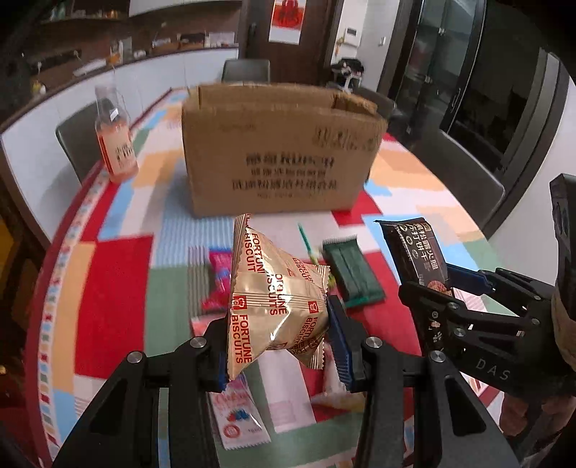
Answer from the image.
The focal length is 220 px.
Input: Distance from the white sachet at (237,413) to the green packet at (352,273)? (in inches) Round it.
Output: It's about 8in.
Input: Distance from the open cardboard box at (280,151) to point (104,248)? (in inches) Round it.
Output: It's about 10in.
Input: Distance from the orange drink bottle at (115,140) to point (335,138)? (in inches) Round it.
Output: It's about 14in.
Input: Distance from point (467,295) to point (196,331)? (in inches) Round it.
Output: It's about 15in.
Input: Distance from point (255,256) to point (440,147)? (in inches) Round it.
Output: It's about 32in.
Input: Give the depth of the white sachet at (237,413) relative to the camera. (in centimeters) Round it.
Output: Looks like 14cm.
